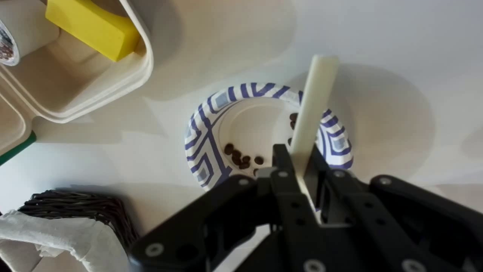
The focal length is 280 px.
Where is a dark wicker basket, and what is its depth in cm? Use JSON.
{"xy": [83, 206], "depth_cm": 35.4}
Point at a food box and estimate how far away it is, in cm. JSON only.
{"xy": [146, 64], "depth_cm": 21.3}
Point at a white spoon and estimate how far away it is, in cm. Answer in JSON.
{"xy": [315, 107], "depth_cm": 14.1}
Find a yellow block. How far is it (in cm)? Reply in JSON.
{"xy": [94, 30], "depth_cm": 21.3}
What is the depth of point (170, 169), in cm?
32.7
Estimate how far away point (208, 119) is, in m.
0.241
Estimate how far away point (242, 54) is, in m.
0.235
